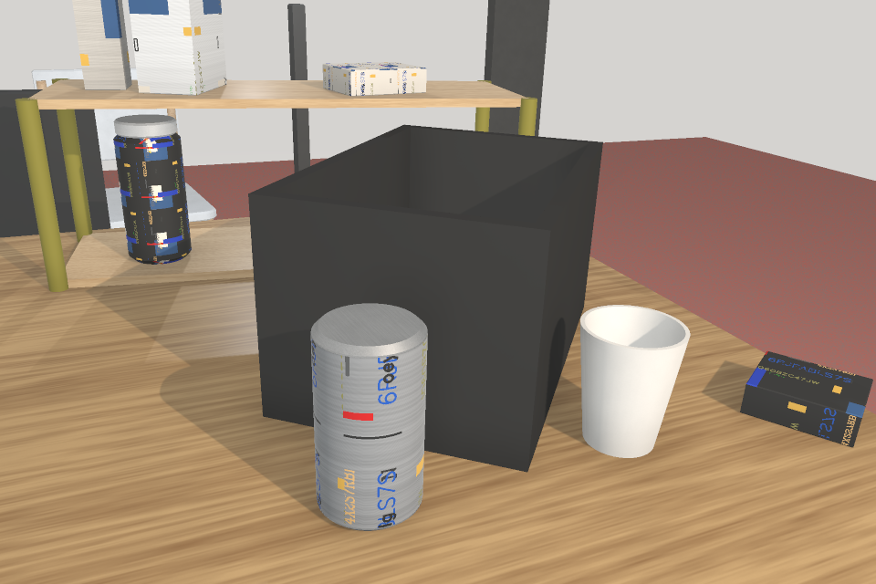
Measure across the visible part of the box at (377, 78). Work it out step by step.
Actual size ~ 11.3 cm
Edges: (323, 80), (425, 77)
Apparent size = sqrt((425 - 323)**2 + (80 - 77)**2) = 102 px
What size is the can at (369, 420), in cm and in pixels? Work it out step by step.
Actual size ~ 13.3 cm
Edges: (369, 303), (369, 530)
Apparent size = 530 - 303 = 227 px
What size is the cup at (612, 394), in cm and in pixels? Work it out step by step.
Actual size ~ 10.8 cm
Edges: (595, 449), (642, 306)
Apparent size = sqrt((642 - 595)**2 + (449 - 306)**2) = 151 px
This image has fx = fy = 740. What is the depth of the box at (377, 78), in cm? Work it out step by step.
Depth = focal length * actual size / apparent size = 740 * 11.3 / 102 = 82.0 cm
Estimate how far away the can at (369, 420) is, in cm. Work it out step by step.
Depth = focal length * actual size / apparent size = 740 * 13.3 / 227 = 43.4 cm
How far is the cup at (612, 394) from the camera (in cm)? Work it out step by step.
Depth = focal length * actual size / apparent size = 740 * 10.8 / 151 = 52.9 cm
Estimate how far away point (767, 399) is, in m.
0.562
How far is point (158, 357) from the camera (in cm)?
63.2
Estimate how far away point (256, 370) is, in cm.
61.5
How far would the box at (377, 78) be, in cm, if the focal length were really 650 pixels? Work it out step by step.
Depth = focal length * actual size / apparent size = 650 * 11.3 / 102 = 72.0 cm
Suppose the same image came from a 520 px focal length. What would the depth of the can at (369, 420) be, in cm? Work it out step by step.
Depth = focal length * actual size / apparent size = 520 * 13.3 / 227 = 30.5 cm
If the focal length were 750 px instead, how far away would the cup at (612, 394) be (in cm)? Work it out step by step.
Depth = focal length * actual size / apparent size = 750 * 10.8 / 151 = 53.6 cm
